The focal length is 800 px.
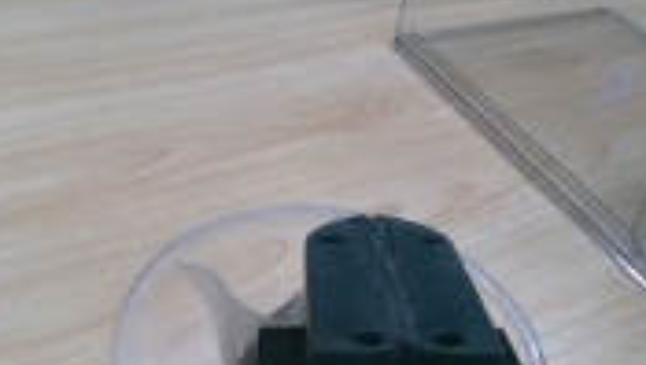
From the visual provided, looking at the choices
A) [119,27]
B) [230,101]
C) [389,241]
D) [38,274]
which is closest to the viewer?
[389,241]

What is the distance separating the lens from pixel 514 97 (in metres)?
0.336

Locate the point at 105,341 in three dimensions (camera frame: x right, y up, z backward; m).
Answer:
(-0.066, -0.048, -0.237)

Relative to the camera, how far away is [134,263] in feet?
0.865

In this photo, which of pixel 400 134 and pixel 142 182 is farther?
pixel 400 134

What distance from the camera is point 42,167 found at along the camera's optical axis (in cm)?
29.4

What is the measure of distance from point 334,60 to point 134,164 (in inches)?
4.91

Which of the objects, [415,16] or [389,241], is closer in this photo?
[389,241]

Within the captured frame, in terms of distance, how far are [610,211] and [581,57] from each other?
0.058 meters

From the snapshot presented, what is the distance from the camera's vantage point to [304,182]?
12.25 inches

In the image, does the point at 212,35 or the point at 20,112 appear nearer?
the point at 20,112

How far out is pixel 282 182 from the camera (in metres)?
0.309

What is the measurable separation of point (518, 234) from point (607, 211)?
0.033 m

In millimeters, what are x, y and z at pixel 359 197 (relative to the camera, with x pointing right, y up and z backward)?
(14, -6, -310)

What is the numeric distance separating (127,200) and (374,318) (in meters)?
0.214

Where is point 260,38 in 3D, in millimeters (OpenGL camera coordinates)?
(-31, 69, -392)

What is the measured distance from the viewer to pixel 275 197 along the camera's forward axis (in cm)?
30.1

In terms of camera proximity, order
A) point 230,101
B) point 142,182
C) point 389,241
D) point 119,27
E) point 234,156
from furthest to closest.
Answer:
point 119,27
point 230,101
point 234,156
point 142,182
point 389,241

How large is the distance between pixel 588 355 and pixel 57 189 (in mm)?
193

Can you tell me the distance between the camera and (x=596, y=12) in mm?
293

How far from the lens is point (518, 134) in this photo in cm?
33.9

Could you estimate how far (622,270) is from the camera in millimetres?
301

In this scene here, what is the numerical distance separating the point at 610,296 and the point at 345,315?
22.5 cm
